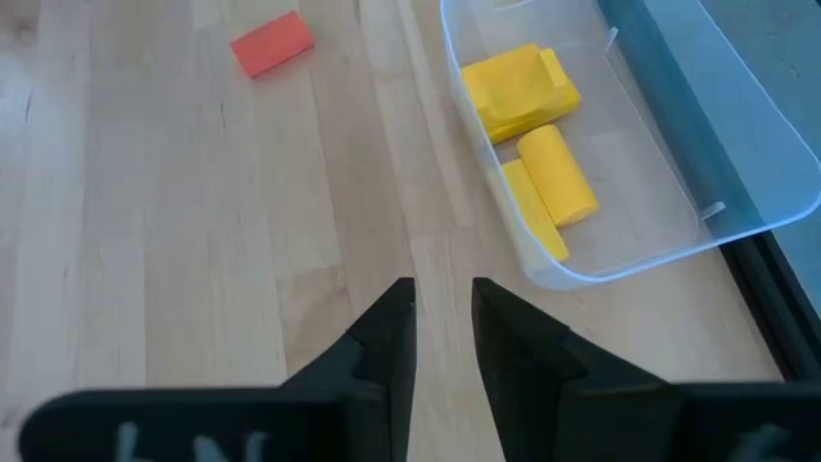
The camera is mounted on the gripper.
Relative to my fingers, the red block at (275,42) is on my left.
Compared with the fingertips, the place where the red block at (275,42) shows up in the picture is higher.
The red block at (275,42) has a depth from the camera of 33.1 cm.
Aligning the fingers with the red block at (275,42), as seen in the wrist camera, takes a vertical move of 8.1 cm up.
